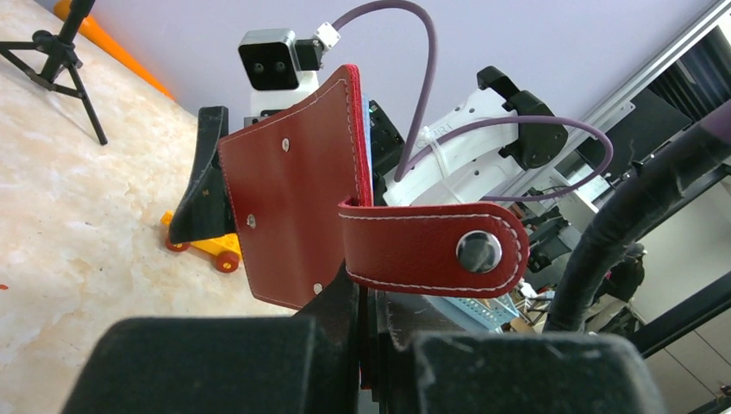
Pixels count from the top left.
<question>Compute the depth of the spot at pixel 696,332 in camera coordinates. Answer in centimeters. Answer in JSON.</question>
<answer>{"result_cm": 352.1}</answer>
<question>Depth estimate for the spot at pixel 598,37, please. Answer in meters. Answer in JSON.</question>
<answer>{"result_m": 0.749}</answer>
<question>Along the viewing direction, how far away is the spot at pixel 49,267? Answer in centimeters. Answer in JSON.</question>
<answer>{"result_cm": 33.1}</answer>
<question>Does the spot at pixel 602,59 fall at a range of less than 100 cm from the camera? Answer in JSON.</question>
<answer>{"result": true}</answer>
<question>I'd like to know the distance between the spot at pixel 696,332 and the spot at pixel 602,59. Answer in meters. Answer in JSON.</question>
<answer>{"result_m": 4.086}</answer>
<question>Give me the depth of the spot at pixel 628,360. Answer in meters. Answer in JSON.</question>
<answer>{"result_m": 0.033}</answer>
